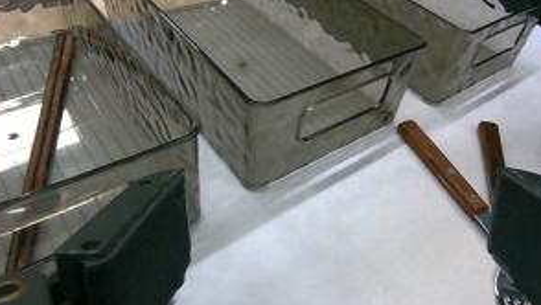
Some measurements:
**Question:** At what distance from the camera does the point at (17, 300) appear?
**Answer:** approximately 6.1 centimeters

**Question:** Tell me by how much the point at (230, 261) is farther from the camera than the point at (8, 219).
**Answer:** approximately 6.8 centimeters

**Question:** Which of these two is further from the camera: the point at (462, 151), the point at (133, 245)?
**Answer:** the point at (462, 151)

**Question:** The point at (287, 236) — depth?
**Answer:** approximately 25.1 centimeters

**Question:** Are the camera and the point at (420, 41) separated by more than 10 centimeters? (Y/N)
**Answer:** Y

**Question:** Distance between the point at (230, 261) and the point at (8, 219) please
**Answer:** approximately 11.2 centimeters

